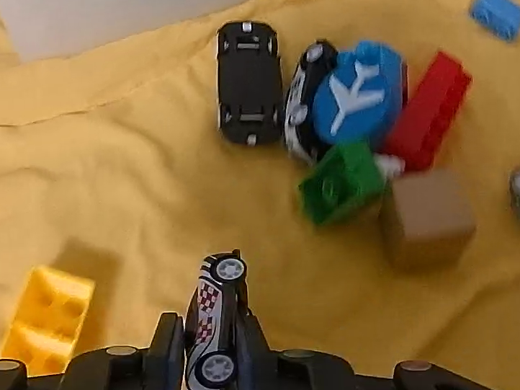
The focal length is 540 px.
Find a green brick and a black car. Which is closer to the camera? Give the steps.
Green brick: at (343, 181), depth ~ 20.3 cm
Black car: at (249, 83), depth ~ 24.3 cm
Compare the depths: 20.3 < 24.3
Answer: green brick
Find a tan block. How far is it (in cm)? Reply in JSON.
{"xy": [425, 216], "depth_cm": 19.1}
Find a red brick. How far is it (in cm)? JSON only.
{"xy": [428, 112], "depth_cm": 22.3}
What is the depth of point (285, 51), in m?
0.269
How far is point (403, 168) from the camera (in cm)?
21.2
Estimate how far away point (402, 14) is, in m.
0.281
